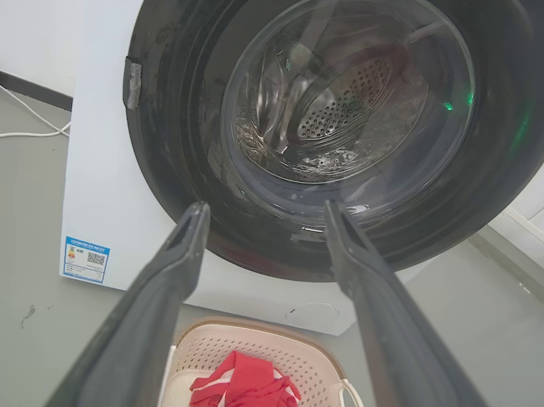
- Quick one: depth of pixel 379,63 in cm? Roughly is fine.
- 36 cm.
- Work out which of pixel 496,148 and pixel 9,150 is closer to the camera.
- Pixel 496,148.
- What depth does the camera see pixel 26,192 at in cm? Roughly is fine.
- 68 cm.
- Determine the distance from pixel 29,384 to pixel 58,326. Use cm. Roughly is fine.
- 10 cm.
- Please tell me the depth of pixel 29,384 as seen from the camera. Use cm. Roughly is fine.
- 44 cm.
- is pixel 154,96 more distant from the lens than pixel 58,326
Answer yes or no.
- No.
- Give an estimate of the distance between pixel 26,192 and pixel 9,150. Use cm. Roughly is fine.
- 17 cm.
